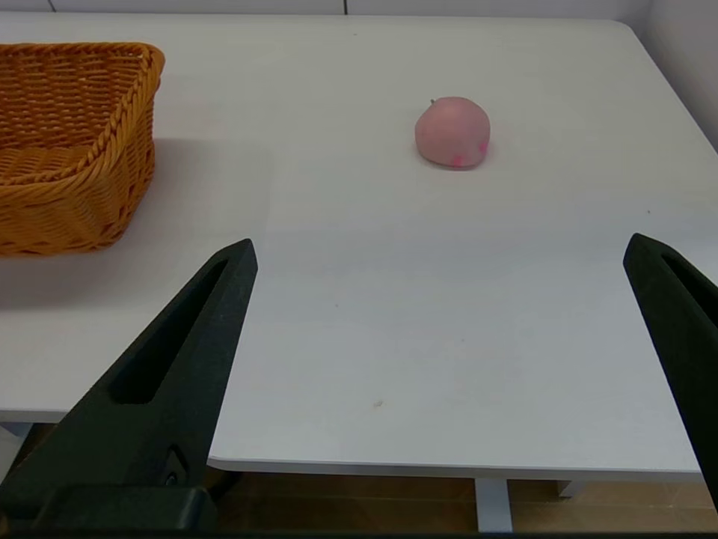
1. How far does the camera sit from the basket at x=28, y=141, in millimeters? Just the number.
460
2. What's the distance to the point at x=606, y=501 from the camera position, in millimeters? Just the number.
783
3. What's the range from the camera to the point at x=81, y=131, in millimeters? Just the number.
452
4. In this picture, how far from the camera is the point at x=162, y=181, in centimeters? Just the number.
42.0
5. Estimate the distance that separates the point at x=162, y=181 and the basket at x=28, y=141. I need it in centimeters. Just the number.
14.6
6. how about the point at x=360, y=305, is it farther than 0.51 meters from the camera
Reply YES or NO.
NO
